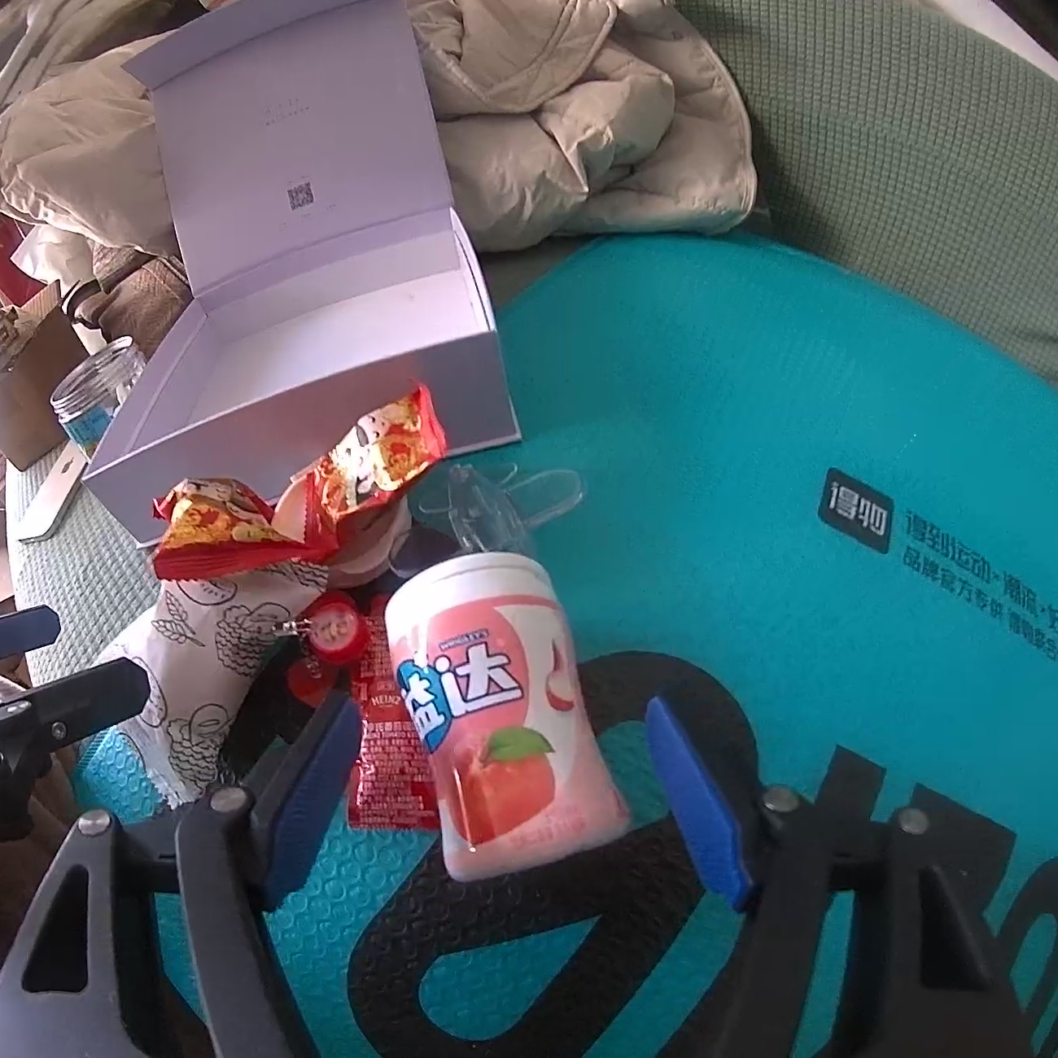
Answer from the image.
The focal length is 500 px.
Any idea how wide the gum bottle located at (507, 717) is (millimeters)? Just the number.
44
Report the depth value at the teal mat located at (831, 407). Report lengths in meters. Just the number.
0.221
